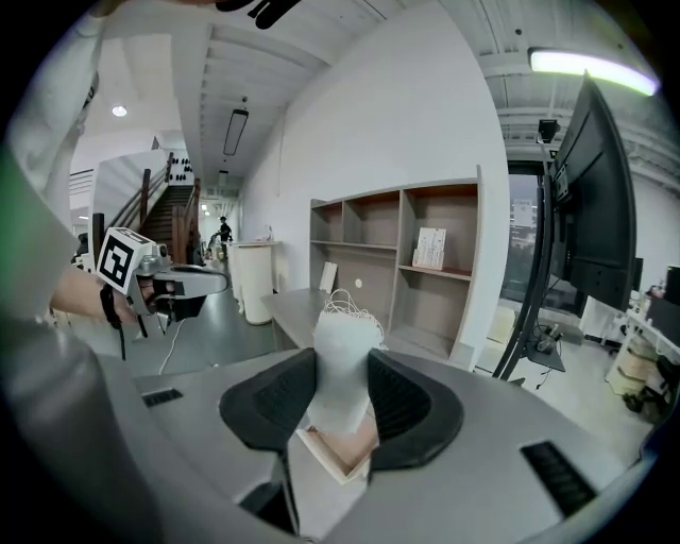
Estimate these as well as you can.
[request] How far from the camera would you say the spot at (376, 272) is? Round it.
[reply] about 80 centimeters
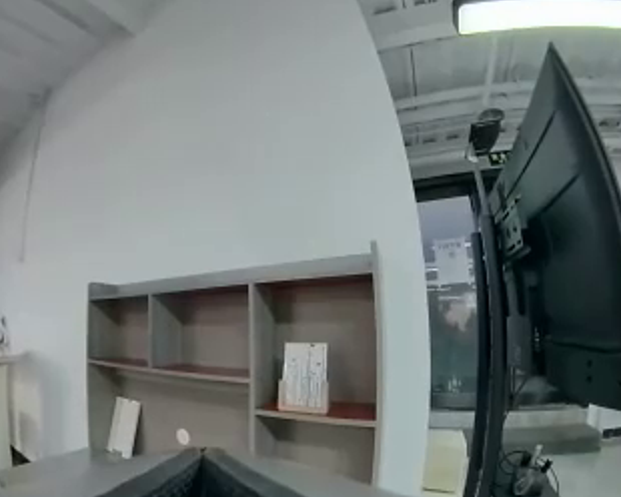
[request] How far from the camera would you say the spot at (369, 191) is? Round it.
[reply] about 75 centimeters
